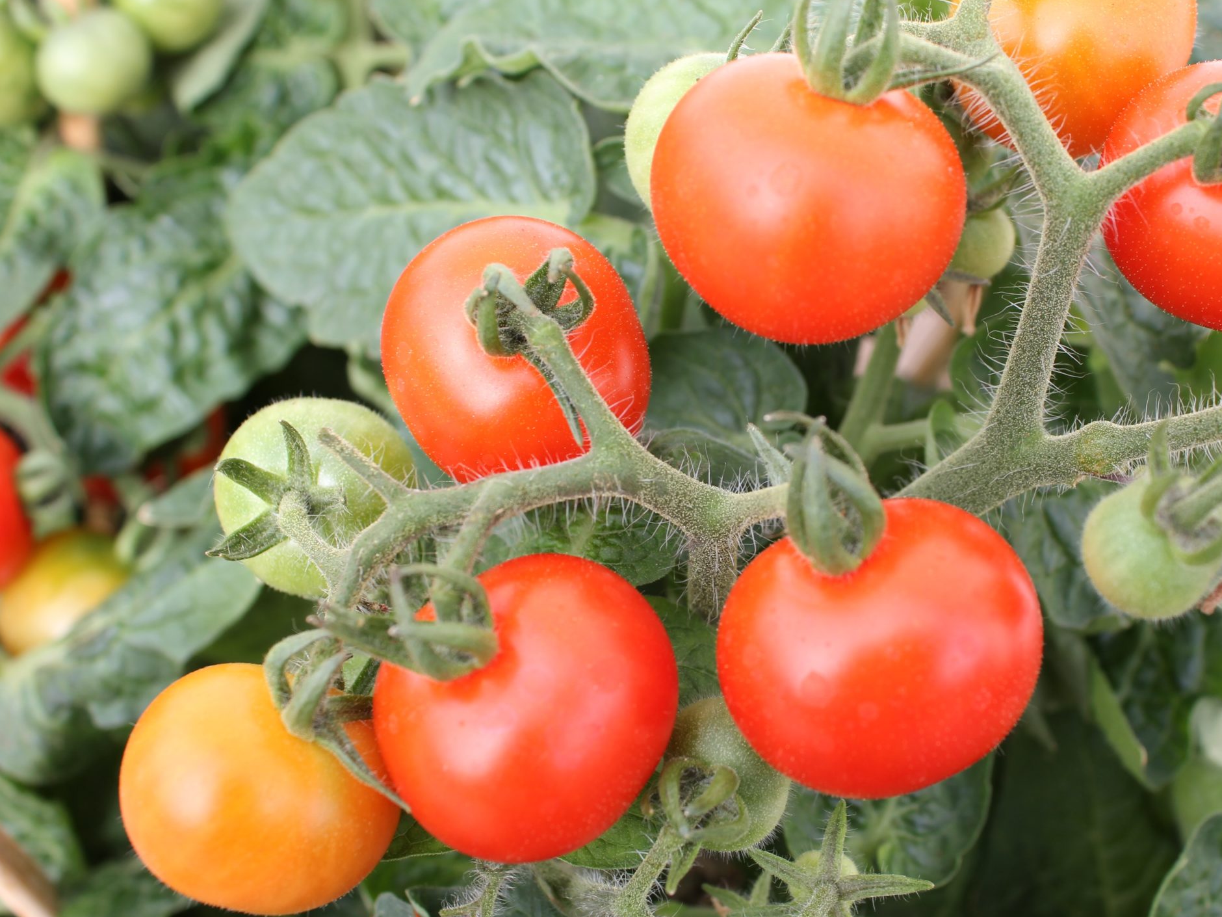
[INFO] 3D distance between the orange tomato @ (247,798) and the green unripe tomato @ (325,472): 3.4 centimetres
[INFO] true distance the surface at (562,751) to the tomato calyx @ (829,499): 3.3 centimetres
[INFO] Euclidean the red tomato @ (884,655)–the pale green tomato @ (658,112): 7.0 centimetres
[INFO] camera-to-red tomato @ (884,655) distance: 12.8 centimetres
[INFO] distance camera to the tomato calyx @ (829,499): 12.8 centimetres
